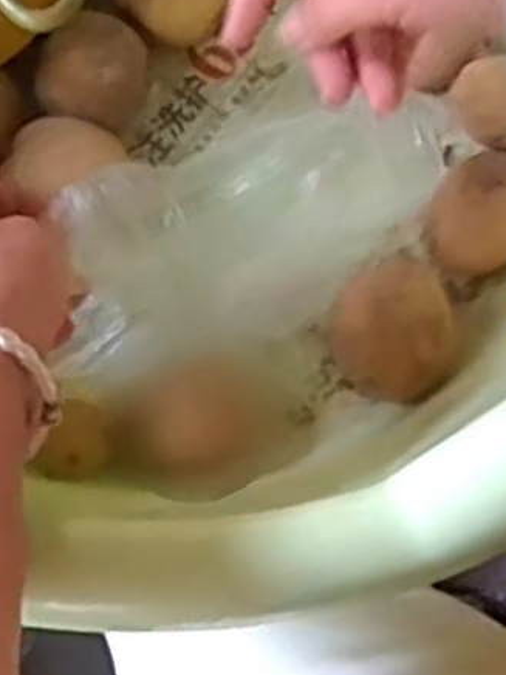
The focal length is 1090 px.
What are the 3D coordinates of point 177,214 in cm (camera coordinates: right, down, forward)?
(-3.4, -5.5, 48.3)

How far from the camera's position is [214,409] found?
1.686ft

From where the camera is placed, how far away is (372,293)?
52.5 cm

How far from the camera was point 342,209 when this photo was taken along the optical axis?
20.49 inches

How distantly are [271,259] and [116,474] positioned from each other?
12.5cm

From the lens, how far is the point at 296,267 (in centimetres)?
52.3

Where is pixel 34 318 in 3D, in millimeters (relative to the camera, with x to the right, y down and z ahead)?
(-68, -6, 333)

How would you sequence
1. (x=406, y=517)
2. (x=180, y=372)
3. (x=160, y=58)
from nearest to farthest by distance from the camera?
1. (x=406, y=517)
2. (x=180, y=372)
3. (x=160, y=58)

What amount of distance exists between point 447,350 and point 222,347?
10.9cm

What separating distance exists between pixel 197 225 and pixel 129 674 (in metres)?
0.20

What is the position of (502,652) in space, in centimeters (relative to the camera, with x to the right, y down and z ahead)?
(10.2, 12.9, 45.2)

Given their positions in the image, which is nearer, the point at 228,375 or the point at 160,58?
the point at 228,375

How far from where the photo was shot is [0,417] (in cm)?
30.0

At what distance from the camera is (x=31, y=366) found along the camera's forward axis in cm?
31.1

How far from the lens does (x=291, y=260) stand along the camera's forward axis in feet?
1.71

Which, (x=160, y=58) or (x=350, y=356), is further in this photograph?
(x=160, y=58)

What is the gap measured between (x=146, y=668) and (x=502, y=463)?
22.6 centimetres

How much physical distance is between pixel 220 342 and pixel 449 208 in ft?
0.47

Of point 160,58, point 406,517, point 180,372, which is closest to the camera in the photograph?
point 406,517

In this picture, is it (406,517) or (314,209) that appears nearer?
(406,517)

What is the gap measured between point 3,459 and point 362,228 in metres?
0.28

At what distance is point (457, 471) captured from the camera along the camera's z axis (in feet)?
1.09

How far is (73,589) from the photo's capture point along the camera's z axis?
0.33 metres
